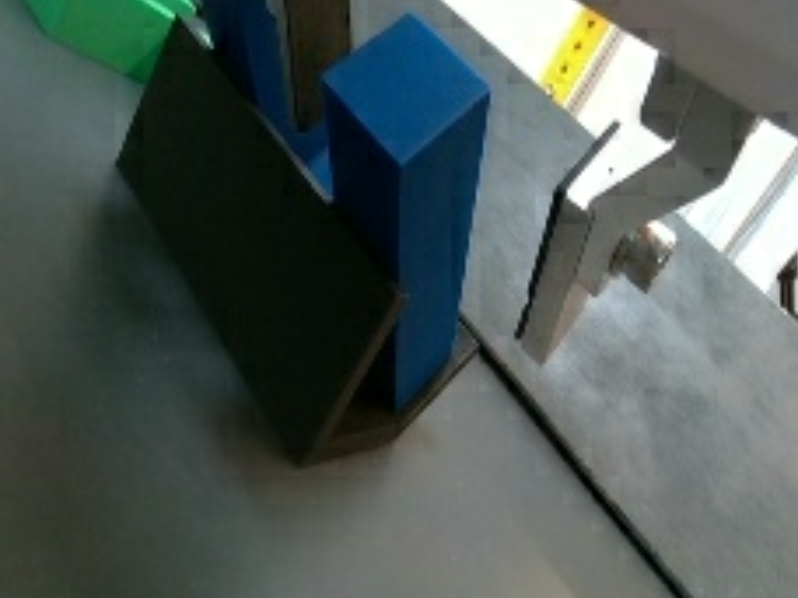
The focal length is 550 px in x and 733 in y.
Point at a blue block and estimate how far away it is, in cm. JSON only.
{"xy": [407, 117], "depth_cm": 12.8}
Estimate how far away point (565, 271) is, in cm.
10.9
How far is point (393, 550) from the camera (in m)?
0.162
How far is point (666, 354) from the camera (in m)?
0.377
